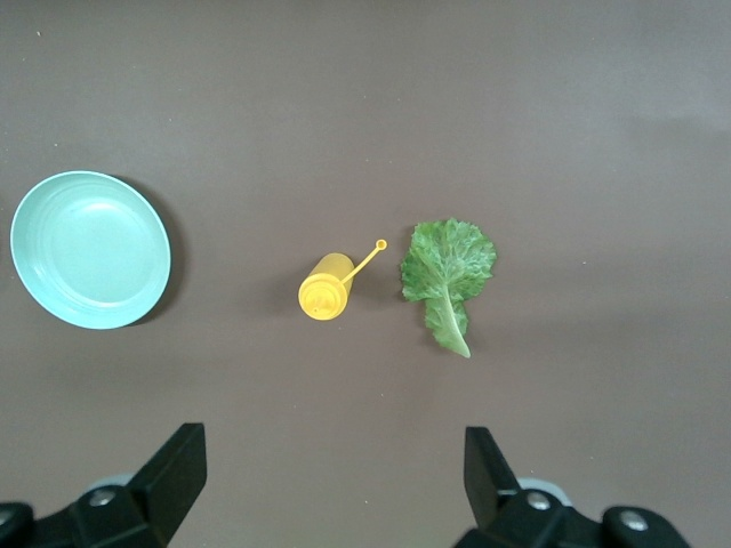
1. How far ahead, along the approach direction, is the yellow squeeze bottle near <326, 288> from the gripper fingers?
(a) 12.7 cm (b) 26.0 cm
(b)
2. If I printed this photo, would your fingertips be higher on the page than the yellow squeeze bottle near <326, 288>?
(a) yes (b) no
(b)
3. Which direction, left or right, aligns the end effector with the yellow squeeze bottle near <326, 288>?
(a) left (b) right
(a)
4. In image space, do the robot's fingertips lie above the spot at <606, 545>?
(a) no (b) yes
(b)
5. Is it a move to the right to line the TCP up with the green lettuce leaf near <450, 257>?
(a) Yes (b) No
(a)
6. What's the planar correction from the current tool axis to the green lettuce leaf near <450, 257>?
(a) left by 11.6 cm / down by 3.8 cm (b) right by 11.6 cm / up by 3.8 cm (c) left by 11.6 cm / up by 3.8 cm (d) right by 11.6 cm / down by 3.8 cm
(b)
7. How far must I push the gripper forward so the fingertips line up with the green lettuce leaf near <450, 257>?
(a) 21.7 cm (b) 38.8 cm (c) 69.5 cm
(b)
